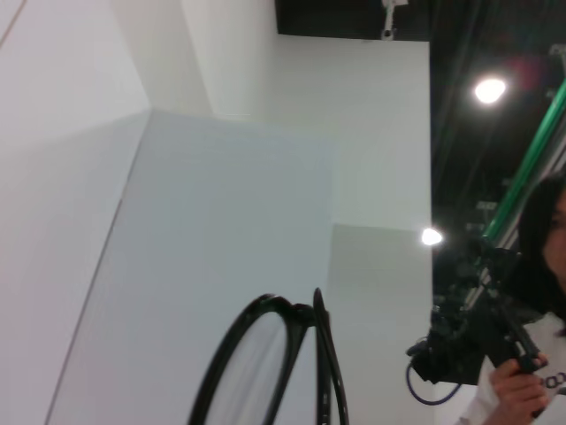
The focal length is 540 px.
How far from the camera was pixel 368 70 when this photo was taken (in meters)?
2.578

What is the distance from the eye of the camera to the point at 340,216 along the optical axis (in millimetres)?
2139

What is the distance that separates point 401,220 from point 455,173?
284.8cm

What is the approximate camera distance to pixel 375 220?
2115 mm

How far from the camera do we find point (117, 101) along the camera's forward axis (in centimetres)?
95.6

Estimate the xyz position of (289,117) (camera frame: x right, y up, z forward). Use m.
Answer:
(0.055, 0.444, 2.438)

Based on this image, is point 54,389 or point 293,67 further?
point 293,67

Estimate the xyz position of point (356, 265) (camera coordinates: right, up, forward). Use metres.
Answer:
(0.297, -0.187, 2.015)

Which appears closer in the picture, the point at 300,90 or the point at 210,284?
the point at 210,284

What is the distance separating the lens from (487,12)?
136.19 inches

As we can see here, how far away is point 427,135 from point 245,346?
1.741 meters

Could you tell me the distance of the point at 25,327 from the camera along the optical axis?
72.6 centimetres

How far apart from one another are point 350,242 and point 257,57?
871 millimetres

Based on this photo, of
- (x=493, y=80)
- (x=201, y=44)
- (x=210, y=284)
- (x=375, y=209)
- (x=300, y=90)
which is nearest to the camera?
(x=210, y=284)

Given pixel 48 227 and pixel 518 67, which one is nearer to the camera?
pixel 48 227

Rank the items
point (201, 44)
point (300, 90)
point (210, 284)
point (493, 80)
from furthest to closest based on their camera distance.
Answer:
point (493, 80) > point (300, 90) > point (201, 44) > point (210, 284)

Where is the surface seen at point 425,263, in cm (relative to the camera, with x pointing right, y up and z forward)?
(54.7, -17.7, 199.2)

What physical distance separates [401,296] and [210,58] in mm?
1041

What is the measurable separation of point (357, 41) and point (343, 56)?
13.3 cm

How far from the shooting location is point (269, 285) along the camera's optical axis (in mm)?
920

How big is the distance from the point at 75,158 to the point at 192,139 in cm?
30.1

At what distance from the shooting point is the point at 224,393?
2.655 feet

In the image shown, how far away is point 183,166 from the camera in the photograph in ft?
3.451
